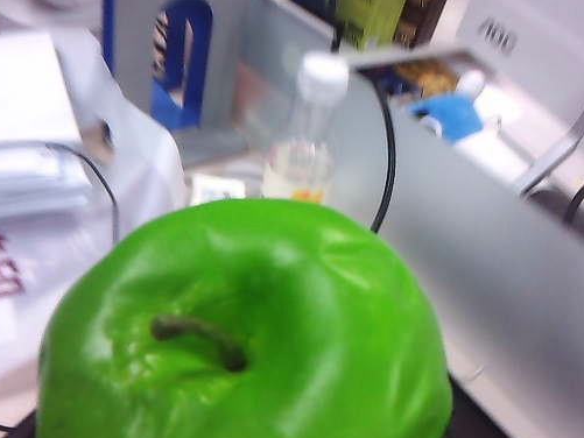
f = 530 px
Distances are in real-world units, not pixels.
the point at [110, 171]–the point at [275, 42] distance - 223 millimetres
the point at [153, 44] camera distance - 536 millimetres
the point at [375, 101] distance to camera - 484 millimetres
camera range to the point at [275, 42] - 567 millimetres
the point at [110, 171] depth - 498 millimetres
